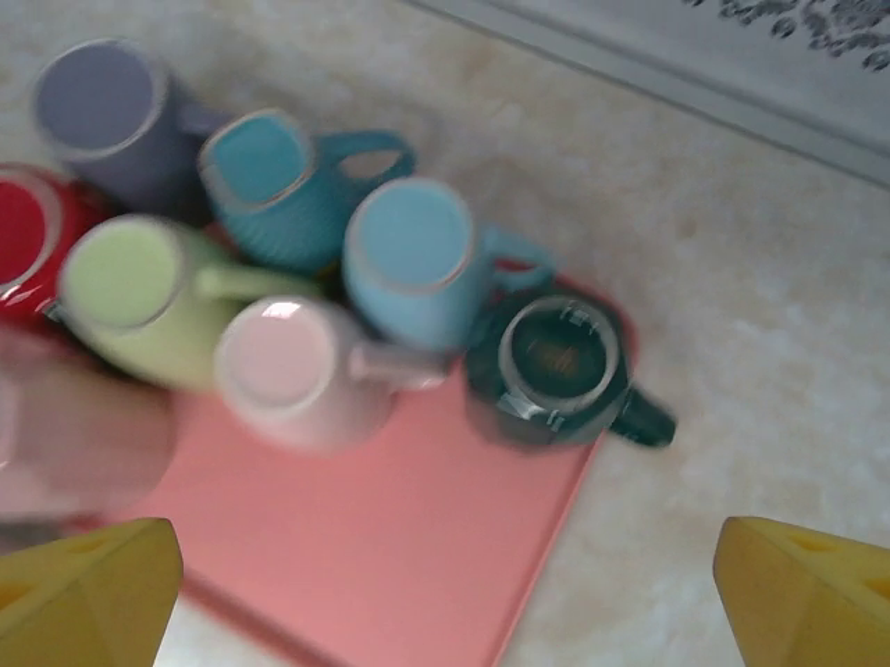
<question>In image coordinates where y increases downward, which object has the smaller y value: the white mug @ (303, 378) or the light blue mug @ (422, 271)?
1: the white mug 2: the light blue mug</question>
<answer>2</answer>
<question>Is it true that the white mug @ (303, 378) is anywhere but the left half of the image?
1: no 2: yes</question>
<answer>1</answer>
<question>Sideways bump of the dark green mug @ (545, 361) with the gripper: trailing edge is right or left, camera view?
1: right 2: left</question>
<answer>2</answer>
